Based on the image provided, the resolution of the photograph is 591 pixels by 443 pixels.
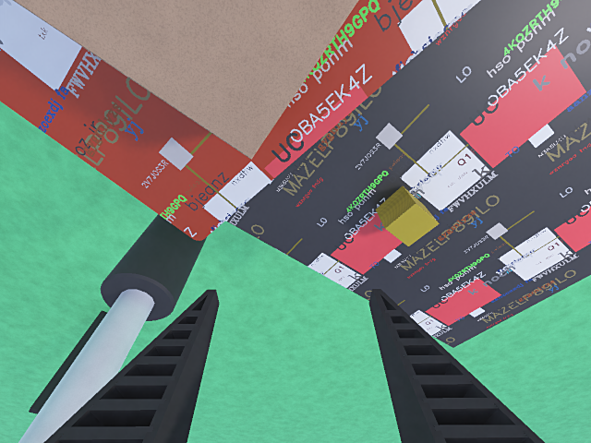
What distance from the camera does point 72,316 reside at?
1.348m

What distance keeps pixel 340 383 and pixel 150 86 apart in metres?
1.999

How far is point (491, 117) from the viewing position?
0.232 meters

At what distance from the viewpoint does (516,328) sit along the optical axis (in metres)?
1.411

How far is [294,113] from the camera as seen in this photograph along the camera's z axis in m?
0.229

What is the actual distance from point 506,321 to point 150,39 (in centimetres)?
182.3

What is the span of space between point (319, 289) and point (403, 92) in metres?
1.107

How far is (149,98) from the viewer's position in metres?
0.222

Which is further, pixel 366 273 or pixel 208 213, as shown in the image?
pixel 366 273

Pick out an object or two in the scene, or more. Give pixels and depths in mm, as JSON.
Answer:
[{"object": "block", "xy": [405, 217], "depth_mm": 246}]

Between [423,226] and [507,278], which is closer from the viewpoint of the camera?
[423,226]

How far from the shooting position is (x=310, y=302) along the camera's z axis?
1293 millimetres

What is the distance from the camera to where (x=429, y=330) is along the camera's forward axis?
0.403 metres

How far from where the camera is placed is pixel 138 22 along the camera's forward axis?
0.124m

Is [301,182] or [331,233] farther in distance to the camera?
[331,233]

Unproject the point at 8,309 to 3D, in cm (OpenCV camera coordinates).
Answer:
(-143.3, 44.1, 131.9)

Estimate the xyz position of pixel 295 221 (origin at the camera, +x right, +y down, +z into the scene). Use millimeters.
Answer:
(-1, 1, 292)

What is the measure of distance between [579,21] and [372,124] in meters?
0.159
